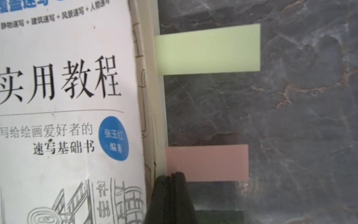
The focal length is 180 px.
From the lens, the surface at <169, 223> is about 7.4 centimetres away.
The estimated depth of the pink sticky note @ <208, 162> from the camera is 10.6 centimetres.
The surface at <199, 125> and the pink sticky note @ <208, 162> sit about 2.0 centimetres from each other.
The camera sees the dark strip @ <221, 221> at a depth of 11.9 centimetres.
